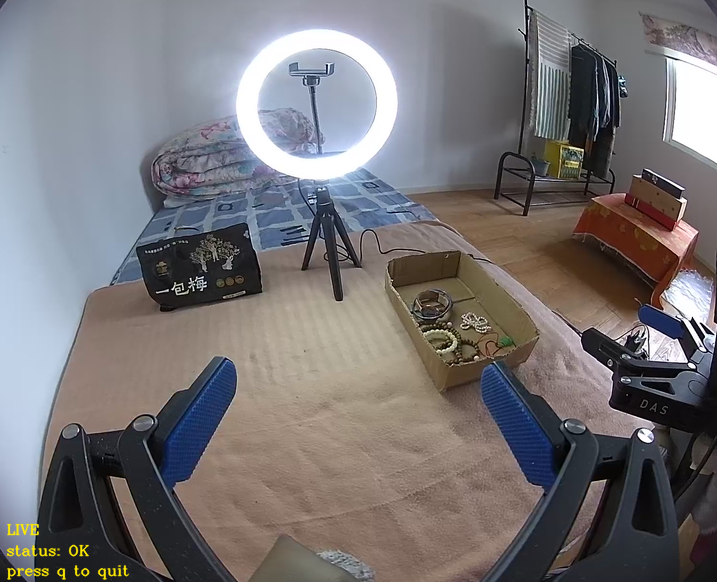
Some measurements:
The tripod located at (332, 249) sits 53.8cm from the camera.
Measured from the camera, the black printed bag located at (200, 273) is 50.8cm away.
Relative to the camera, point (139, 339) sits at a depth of 44.7cm.
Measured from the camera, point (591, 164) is 174.7cm away.
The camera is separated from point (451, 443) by 32.1cm.
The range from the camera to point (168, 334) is 46.4cm.
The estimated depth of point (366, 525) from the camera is 24.3cm.
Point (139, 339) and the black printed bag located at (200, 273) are 18.2cm apart.
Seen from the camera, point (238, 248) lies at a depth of 51.2cm.
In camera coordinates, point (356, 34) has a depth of 123.4cm.
